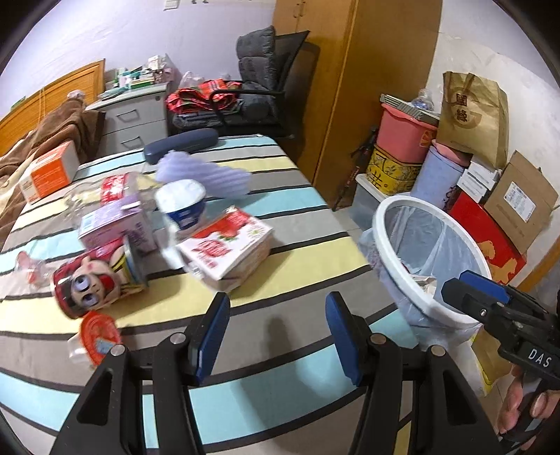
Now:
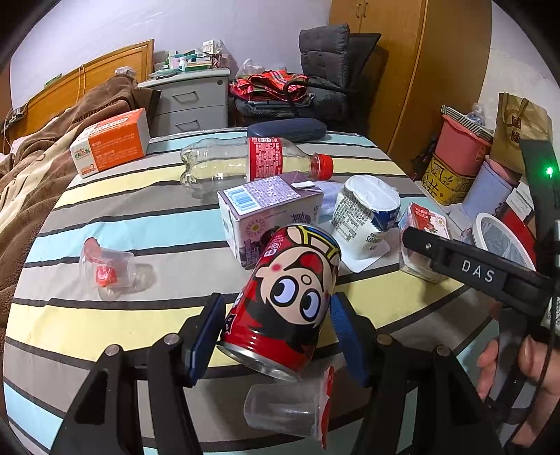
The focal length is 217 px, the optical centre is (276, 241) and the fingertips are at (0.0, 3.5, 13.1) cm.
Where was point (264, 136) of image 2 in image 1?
[153, 155]
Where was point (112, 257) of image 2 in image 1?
[36, 264]
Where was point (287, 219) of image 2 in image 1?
[116, 235]
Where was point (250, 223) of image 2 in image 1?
[87, 239]
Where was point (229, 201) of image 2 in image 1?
[80, 225]
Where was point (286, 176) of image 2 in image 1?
[127, 198]
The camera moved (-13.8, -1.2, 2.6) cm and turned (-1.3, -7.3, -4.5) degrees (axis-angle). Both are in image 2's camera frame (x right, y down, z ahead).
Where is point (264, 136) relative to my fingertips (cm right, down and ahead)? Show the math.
Same point in image 1: (153, 155)
Lens distortion: too large to triangulate
Estimated depth ≈ 29.7 cm
Right of the camera ≈ -1.8 cm
Down from the camera ≈ -15.8 cm
Offset = (right, down, depth) - fingertips = (-1.8, -15.8, 29.7) - (0.0, 3.5, 13.1) = (-1.8, -19.3, 16.6) cm
Would the fingertips close on that exact spot? no
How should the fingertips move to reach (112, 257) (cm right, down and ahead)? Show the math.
Same point in image 1: (36, 264)
Lens distortion: too large to triangulate
Estimated depth ≈ 13.4 cm
Right of the camera ≈ -12.9 cm
Down from the camera ≈ 1.2 cm
Offset = (right, down, depth) - fingertips = (-12.9, 1.2, 13.4) - (0.0, 3.5, 13.1) = (-12.9, -2.3, 0.3) cm
Would the fingertips close on that exact spot? no
